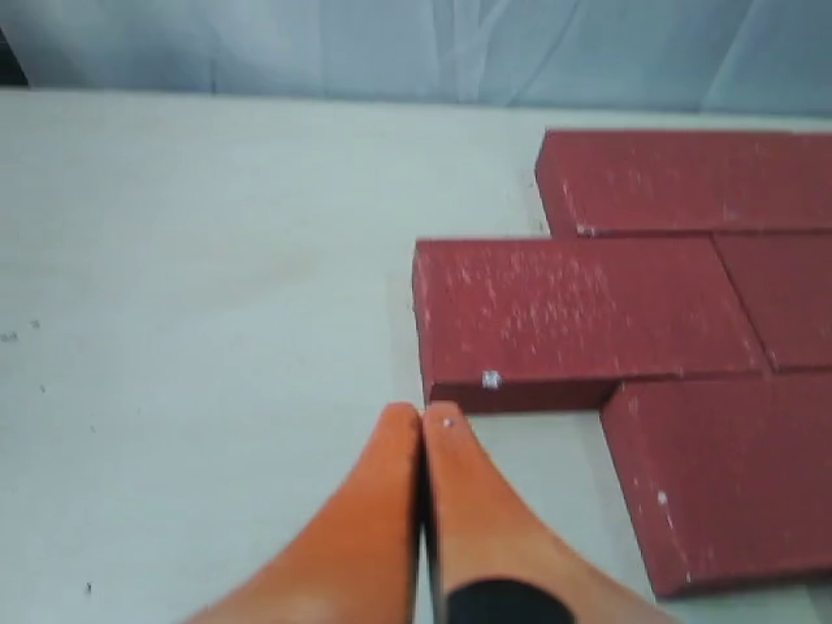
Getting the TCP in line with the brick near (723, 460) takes 0.190 m to the right and 0.172 m down.
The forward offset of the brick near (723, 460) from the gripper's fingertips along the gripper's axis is 0.236 m.
